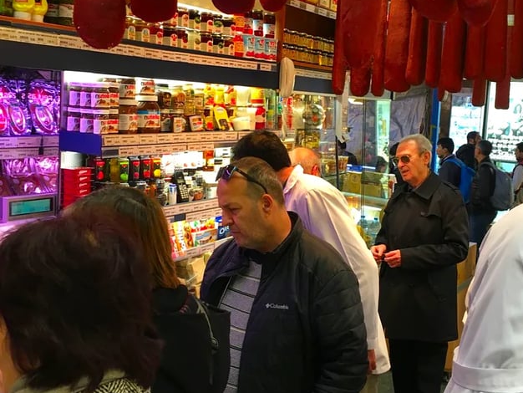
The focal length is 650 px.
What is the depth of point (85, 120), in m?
3.221
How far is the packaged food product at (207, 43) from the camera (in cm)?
388.3
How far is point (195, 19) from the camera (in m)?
3.863
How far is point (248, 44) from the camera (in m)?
4.266
